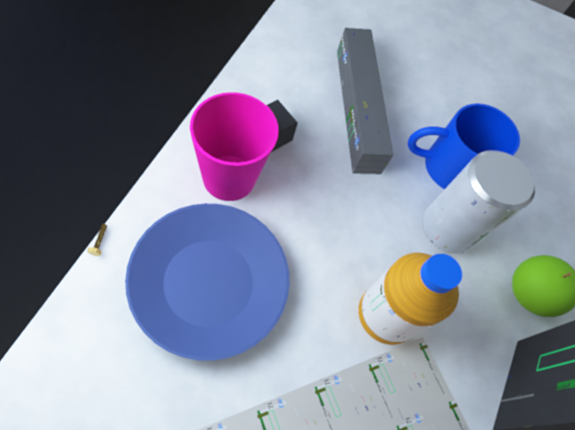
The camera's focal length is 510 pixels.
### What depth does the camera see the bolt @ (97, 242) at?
The camera is 516 millimetres from the bolt @ (97, 242).

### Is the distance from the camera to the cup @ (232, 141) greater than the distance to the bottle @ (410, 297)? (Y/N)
Y

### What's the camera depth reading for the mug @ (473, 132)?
Around 627 millimetres.

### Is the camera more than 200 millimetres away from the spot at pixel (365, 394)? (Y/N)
Y

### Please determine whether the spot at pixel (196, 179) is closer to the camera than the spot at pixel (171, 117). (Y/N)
Y

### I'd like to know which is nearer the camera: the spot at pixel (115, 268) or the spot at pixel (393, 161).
I'd say the spot at pixel (115, 268).

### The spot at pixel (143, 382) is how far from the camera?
It's 476 millimetres away.

